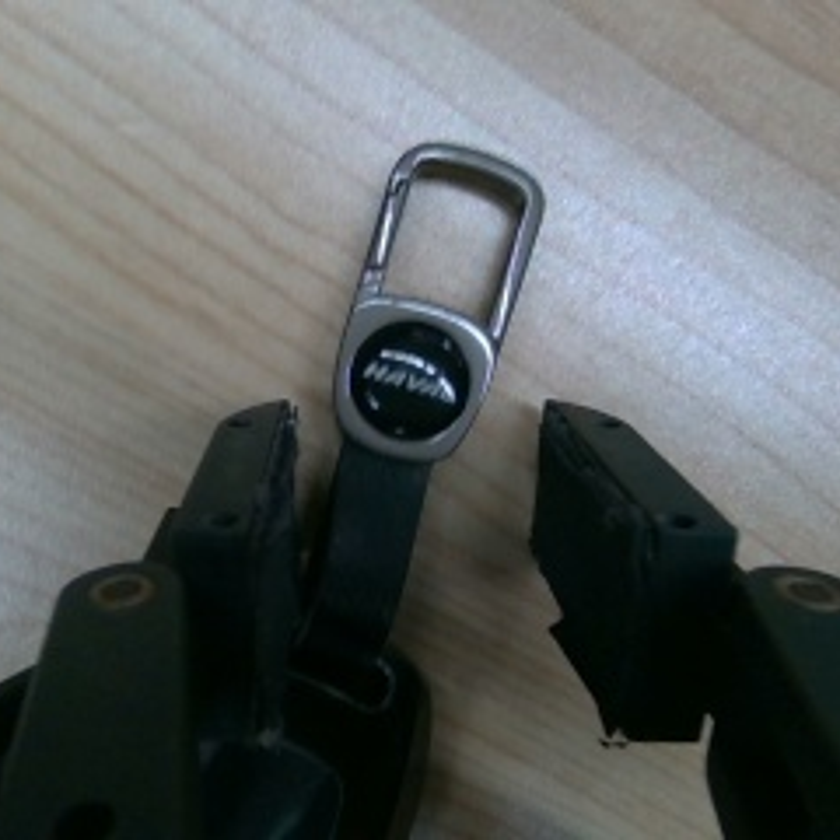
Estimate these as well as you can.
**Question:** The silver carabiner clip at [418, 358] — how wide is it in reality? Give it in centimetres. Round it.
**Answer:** About 2 cm.

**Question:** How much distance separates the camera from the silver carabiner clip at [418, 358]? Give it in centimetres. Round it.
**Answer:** About 10 cm.

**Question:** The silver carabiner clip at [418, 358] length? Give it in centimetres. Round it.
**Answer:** About 4 cm.

